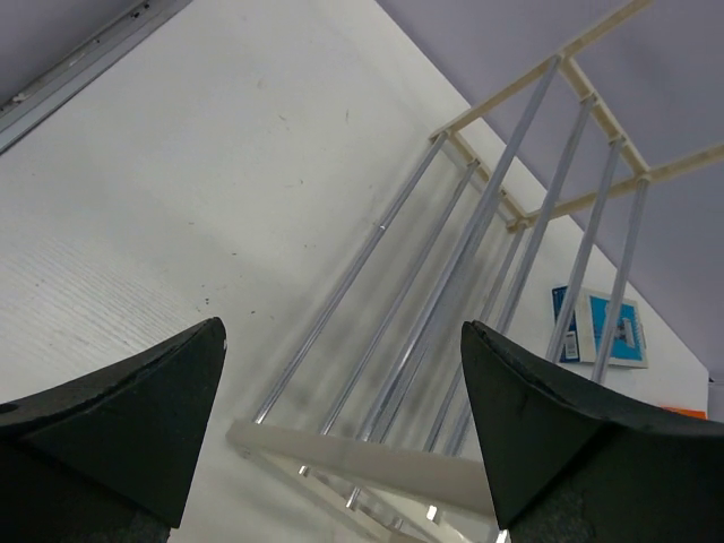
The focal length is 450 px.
Give me the direct distance from the point at [22, 115] to the point at [401, 286]. [cm]

38.2

Which one is more distant from the lens: the point at [662, 131] or the point at [156, 360]?

point at [662, 131]

Range to the point at [717, 367] in cm?

90.1

Camera distance of the point at [401, 286] in cm?

51.3

How far away does the point at [489, 320] sit from the point where this was shot in cm?

58.2

